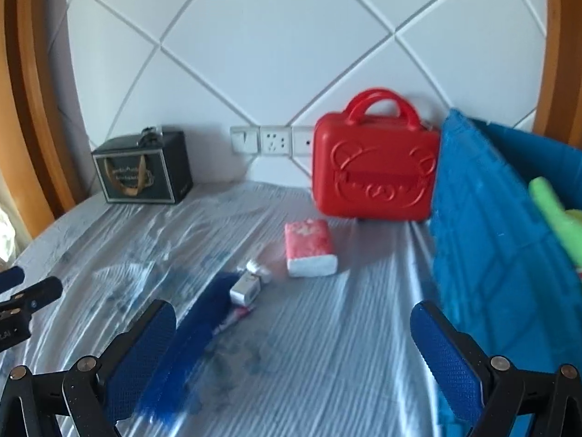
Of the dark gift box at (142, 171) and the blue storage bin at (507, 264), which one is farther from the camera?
dark gift box
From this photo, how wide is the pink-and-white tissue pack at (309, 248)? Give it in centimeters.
9.0
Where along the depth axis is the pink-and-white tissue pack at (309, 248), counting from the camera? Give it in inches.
20.6
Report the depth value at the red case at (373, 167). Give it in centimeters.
57.4
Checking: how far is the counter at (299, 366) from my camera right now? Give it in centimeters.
38.8
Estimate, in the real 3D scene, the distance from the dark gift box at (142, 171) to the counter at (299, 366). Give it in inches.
24.0
